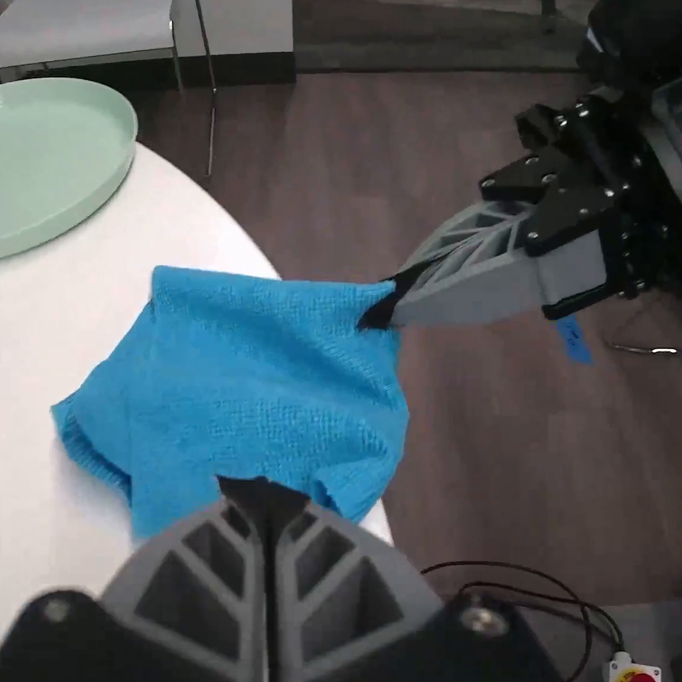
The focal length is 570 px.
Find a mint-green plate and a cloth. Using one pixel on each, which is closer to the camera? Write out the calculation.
Mint-green plate: pixel (10, 163), depth ≈ 36.8 cm
Cloth: pixel (240, 374), depth ≈ 23.1 cm
Compare the depths: 23.1 < 36.8
Closer: cloth
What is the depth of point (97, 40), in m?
1.227
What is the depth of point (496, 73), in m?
1.948
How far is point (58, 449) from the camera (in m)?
0.234
